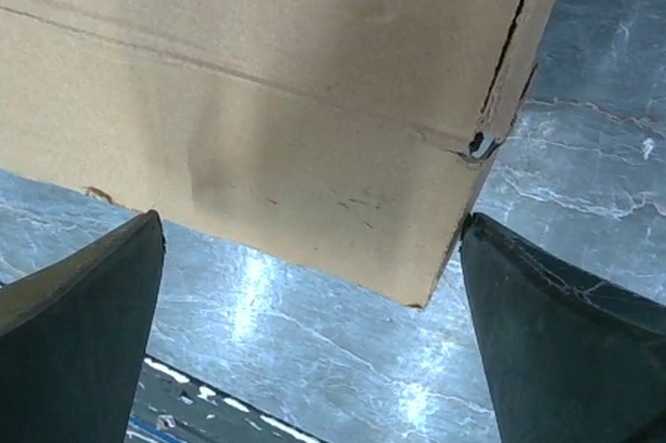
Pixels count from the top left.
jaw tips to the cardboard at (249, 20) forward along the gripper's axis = 1.7 centimetres
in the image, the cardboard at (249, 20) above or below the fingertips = Above
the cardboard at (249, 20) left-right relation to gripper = Left
